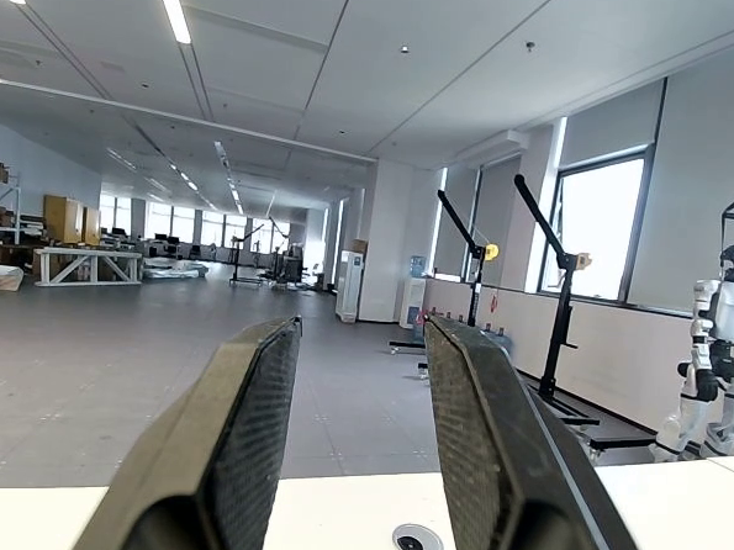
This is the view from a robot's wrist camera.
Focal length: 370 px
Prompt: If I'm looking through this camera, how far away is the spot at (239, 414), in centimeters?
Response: 6.2

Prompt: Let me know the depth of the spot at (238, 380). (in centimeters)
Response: 6.5

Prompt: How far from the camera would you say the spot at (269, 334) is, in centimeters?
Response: 7.9

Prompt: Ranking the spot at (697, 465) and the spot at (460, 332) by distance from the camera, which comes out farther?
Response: spot at (697, 465)

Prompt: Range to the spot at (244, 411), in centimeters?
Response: 6.3

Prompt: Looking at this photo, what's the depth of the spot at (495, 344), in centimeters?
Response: 7.5

